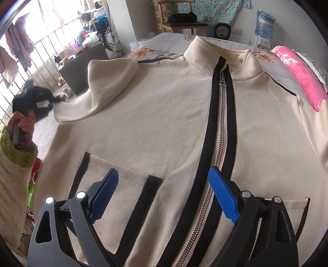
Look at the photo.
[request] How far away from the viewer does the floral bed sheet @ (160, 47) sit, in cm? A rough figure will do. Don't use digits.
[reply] thirty-five centimetres
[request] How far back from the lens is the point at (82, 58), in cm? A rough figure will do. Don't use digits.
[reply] ninety-three centimetres
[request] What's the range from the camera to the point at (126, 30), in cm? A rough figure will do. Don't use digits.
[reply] one hundred thirteen centimetres
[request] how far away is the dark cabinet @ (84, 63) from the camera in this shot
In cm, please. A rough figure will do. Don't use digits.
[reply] ninety-eight centimetres
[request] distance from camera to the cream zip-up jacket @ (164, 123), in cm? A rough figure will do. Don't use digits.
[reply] seventeen centimetres
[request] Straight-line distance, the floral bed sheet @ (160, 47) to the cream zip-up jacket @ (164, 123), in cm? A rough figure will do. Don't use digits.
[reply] thirty-three centimetres
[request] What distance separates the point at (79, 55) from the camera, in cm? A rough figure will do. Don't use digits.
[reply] eighty-nine centimetres
